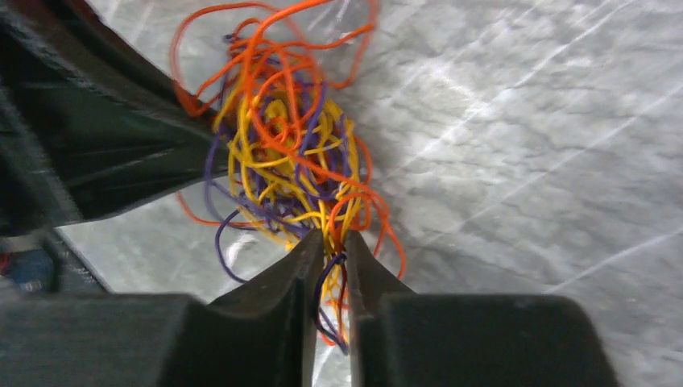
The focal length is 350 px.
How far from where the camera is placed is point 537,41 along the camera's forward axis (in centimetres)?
13.0

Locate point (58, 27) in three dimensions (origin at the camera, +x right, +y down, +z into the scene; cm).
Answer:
(-9.0, -5.1, 10.7)

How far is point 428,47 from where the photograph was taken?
5.81 inches

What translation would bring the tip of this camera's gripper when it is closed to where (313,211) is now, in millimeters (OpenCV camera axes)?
(-9, -10, 1)

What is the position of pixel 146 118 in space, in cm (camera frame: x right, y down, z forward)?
(-7.9, -2.9, 13.6)

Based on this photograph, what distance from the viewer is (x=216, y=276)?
0.734 feet

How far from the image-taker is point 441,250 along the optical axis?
15.5 cm

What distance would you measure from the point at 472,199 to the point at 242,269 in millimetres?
141

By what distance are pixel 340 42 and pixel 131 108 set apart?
0.307ft

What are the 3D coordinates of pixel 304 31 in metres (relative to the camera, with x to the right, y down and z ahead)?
(-0.022, -0.080, 0.174)

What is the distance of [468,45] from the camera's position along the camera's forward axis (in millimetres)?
141

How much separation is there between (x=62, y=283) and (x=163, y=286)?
13.7 cm

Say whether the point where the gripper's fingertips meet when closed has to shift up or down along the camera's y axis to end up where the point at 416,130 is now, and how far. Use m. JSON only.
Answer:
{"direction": "up", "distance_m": 0.046}

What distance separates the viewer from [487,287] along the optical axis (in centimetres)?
14.8

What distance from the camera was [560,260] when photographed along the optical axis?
0.135 m

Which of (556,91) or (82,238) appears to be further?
(82,238)

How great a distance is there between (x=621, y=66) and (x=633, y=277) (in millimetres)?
75

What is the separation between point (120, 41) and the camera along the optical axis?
0.457 ft

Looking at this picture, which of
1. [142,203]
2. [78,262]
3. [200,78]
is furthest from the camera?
[78,262]

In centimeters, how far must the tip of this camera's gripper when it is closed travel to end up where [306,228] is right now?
1.6

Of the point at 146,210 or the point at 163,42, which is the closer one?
the point at 163,42

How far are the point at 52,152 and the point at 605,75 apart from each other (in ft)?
0.642

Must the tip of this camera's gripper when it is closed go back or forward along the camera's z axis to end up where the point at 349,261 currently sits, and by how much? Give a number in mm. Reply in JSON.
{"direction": "back", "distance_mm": 45}

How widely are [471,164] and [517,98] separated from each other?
0.099 ft

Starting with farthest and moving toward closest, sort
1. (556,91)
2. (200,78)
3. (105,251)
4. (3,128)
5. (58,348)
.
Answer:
(105,251)
(200,78)
(556,91)
(3,128)
(58,348)

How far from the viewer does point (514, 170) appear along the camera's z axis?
0.138 meters
